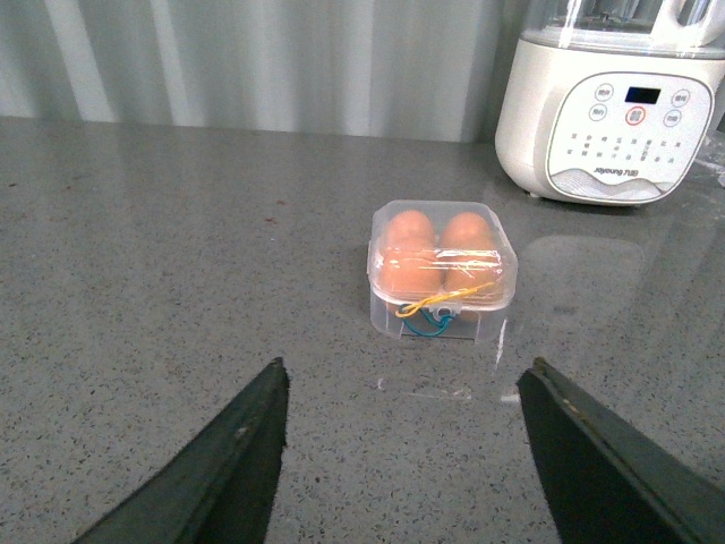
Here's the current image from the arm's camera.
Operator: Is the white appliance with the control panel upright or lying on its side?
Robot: Standing upright
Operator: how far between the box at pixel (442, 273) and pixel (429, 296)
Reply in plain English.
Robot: I'd say 1.8 centimeters.
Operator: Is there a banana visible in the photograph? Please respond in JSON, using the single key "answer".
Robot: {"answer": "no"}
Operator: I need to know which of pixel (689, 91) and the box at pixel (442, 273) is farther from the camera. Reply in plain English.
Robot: Pixel (689, 91) is deeper.
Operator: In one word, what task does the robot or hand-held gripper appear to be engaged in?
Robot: Grasping
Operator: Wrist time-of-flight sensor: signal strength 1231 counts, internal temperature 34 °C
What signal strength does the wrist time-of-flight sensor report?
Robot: 1231 counts
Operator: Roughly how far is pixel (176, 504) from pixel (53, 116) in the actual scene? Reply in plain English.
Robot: Somewhere around 89.7 centimeters.
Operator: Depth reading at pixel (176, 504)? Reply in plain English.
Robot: The camera is 6.1 centimeters from pixel (176, 504).
